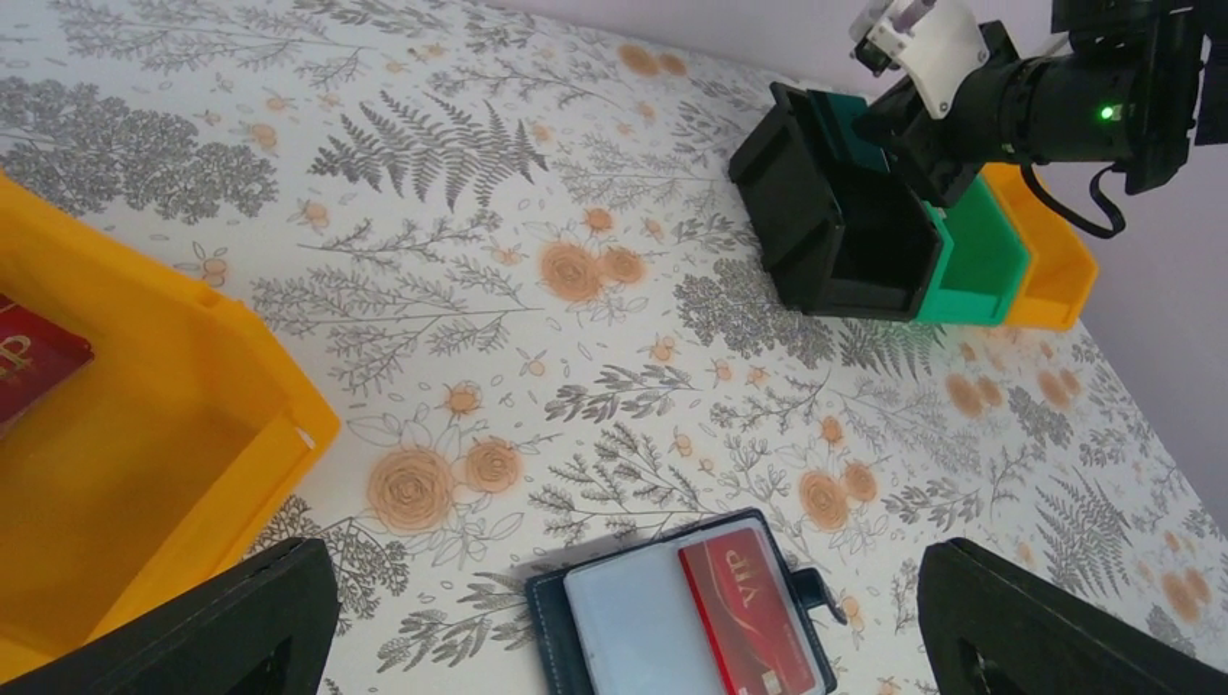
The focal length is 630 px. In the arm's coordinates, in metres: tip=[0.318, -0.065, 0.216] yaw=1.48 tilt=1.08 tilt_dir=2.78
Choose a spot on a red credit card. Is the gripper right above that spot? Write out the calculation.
Red credit card: pixel (734, 590)
Where the gripper would land: (402, 683)
Error right in the image ~ 0.161 m
Error up in the image ~ 0.050 m
Image right, in the arm's axes = (cos(yaw), sin(yaw)) = (cos(1.48), sin(1.48)) = (0.091, 0.996)
Image up, in the arm's axes = (-sin(yaw), cos(yaw)) = (-0.996, 0.091)
Move = error right * image right + error up * image up = 0.161 * (0.091, 0.996) + 0.050 * (-0.996, 0.091) = (-0.035, 0.165) m
Target = tip + move = (0.318, -0.065) + (-0.035, 0.165) = (0.283, 0.100) m
Distance to move = sqrt((-0.035)**2 + 0.165**2) = 0.169 m
Lined up (within 0.02 m)? 0.169 >= 0.02, so no
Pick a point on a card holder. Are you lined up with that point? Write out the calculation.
Card holder: pixel (561, 645)
Where the gripper would land: (402, 683)
Error right in the image ~ 0.064 m
Error up in the image ~ 0.017 m
Image right, in the arm's axes = (cos(yaw), sin(yaw)) = (cos(1.48), sin(1.48)) = (0.091, 0.996)
Image up, in the arm's axes = (-sin(yaw), cos(yaw)) = (-0.996, 0.091)
Move = error right * image right + error up * image up = 0.064 * (0.091, 0.996) + 0.017 * (-0.996, 0.091) = (-0.011, 0.065) m
Target = tip + move = (0.318, -0.065) + (-0.011, 0.065) = (0.307, 0.000) m
Distance to move = sqrt((-0.011)**2 + 0.065**2) = 0.066 m
Lined up (within 0.02 m)? 0.066 >= 0.02, so no
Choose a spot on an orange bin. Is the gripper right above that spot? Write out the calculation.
Orange bin: pixel (160, 455)
Where the gripper would land: (402, 683)
Error right in the image ~ -0.114 m
Error up in the image ~ 0.078 m
Image right, in the arm's axes = (cos(yaw), sin(yaw)) = (cos(1.48), sin(1.48)) = (0.091, 0.996)
Image up, in the arm's axes = (-sin(yaw), cos(yaw)) = (-0.996, 0.091)
Move = error right * image right + error up * image up = -0.114 * (0.091, 0.996) + 0.078 * (-0.996, 0.091) = (-0.088, -0.106) m
Target = tip + move = (0.318, -0.065) + (-0.088, -0.106) = (0.230, -0.171) m
Distance to move = sqrt((-0.088)**2 + (-0.106)**2) = 0.138 m
Lined up (within 0.02 m)? 0.138 >= 0.02, so no
